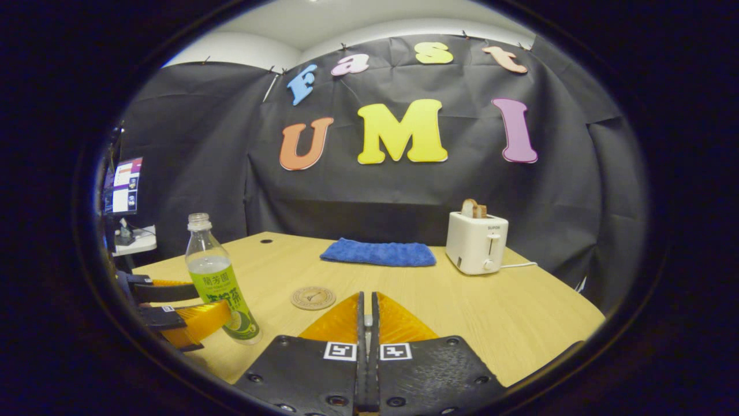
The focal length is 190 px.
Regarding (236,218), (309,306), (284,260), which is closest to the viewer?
(309,306)

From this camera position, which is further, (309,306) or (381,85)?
(381,85)

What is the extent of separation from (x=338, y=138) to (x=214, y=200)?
78.1 centimetres

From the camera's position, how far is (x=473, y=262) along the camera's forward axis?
39.9 cm

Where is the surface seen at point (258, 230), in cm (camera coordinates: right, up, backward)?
(-64.4, -11.5, -90.5)

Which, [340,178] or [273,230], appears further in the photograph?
[273,230]

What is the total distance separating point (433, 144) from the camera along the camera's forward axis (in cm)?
60.8

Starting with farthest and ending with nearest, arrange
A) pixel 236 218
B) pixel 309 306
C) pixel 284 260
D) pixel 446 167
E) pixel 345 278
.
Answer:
1. pixel 236 218
2. pixel 446 167
3. pixel 284 260
4. pixel 345 278
5. pixel 309 306

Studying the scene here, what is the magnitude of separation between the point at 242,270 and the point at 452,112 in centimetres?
92.8

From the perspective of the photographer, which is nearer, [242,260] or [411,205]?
[242,260]

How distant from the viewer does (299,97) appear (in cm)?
82.6

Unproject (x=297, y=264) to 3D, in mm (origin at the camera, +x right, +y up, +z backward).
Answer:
(-213, -171, -481)

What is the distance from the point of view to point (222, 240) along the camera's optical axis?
2.533 feet

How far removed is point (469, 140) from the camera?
0.549 metres

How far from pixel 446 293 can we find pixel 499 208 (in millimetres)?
430

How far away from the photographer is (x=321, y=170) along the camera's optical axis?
2.525 ft

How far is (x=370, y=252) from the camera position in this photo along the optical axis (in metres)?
0.576

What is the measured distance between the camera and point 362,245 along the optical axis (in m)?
0.636

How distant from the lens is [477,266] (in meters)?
0.392

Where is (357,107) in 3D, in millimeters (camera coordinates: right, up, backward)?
(-63, 542, -704)

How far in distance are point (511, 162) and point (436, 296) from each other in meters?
0.562

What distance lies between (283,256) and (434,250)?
20.53 inches

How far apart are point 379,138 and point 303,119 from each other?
1.538 feet
